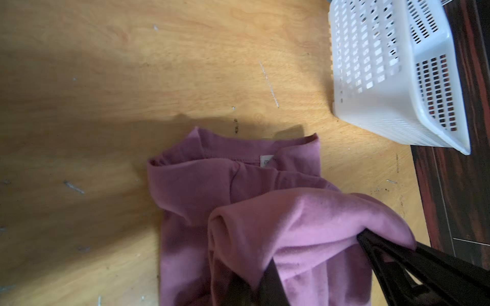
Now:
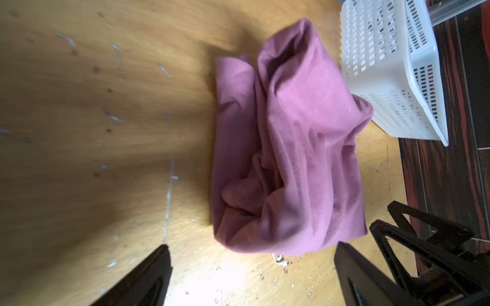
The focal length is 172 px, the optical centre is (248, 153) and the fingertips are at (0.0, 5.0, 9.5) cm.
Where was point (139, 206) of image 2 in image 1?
out of view
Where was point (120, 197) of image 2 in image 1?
out of view
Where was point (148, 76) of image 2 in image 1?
[46, 206]
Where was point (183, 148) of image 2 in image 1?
[116, 280]
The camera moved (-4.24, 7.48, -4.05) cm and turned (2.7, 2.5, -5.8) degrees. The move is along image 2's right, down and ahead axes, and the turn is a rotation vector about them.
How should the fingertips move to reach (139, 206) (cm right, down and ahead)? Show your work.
Same point in image 1: out of view, so can't triangulate
Estimated depth ≈ 11.9 cm
Right of the camera ≈ -7.6 cm
Down from the camera ≈ 3.4 cm
From the fingertips = (right, down, depth) − fingertips = (-7.6, 3.4, 11.9) − (0.0, 5.0, 9.5) = (-7.6, -1.6, 2.4) cm
Between the fingers? no
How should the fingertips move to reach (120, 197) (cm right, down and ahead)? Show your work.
Same point in image 1: out of view, so can't triangulate
Estimated depth ≈ 11.3 cm
Right of the camera ≈ -8.5 cm
Down from the camera ≈ 2.7 cm
From the fingertips = (right, down, depth) − fingertips = (-8.5, 2.7, 11.3) − (0.0, 5.0, 9.5) = (-8.5, -2.3, 1.8) cm
Between the fingers? no
